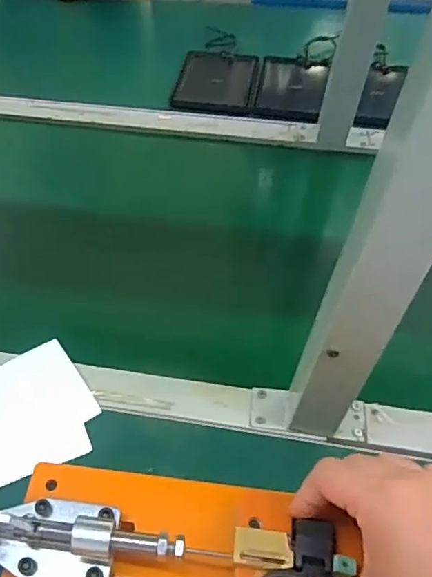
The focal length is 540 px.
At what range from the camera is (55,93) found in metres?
1.200

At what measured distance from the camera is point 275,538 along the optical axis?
298 mm

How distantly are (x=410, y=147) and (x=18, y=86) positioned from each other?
1.097 meters

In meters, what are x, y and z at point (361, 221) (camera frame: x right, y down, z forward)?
(0.087, -0.040, 0.339)

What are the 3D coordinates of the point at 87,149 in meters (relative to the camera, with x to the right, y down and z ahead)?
(-0.182, -0.195, 0.763)

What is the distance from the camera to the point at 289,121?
785mm

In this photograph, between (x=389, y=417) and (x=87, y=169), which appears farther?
(x=87, y=169)

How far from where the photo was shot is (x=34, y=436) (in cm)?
44.0

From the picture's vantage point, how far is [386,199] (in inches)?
12.46

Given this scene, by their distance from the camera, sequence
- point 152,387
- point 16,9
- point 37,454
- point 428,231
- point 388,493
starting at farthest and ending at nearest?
point 16,9 → point 152,387 → point 37,454 → point 428,231 → point 388,493

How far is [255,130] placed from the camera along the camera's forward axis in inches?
30.46

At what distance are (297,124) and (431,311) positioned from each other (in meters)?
1.113

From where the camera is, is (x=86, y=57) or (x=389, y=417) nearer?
(x=389, y=417)

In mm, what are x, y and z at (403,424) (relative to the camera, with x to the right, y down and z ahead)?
(161, 119, 477)

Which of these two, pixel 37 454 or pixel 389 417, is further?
pixel 389 417

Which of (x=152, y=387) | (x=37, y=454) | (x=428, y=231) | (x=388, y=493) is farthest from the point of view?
(x=152, y=387)

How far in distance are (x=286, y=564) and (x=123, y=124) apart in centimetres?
63.9

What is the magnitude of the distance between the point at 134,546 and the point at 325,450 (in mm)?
210

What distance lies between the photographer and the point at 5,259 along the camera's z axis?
742 millimetres

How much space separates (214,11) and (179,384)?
0.863m

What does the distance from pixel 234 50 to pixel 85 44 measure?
0.414 metres

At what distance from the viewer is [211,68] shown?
87.1 cm

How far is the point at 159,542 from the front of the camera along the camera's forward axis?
11.47 inches
